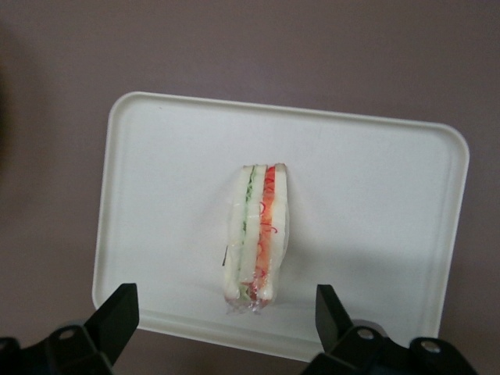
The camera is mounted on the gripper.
To face the sandwich head-on, the hand should translate 0.016 metres to the right and 0.000 metres up.
Relative to the jaws and in their own frame, the tray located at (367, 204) is 0.135 metres to the right, 0.013 metres up and 0.160 metres forward.
